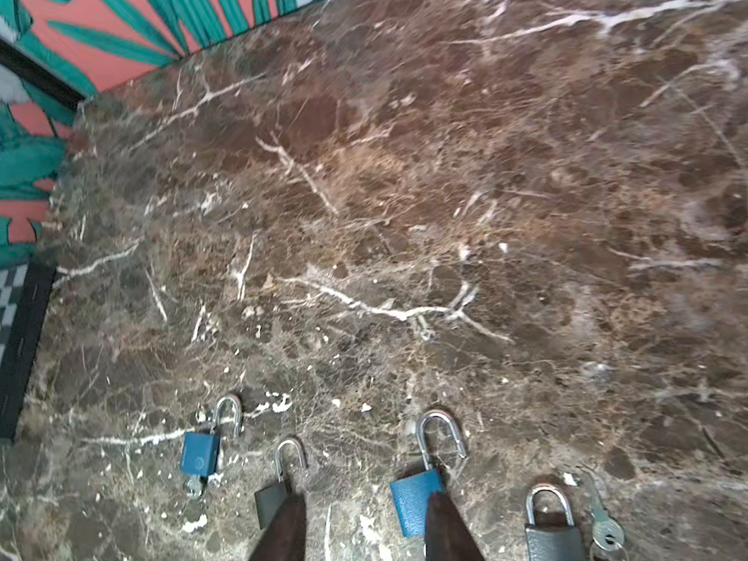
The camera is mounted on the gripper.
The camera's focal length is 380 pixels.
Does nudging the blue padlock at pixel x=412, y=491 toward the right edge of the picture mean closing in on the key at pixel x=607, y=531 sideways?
Yes
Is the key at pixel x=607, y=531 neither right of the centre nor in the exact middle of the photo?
No
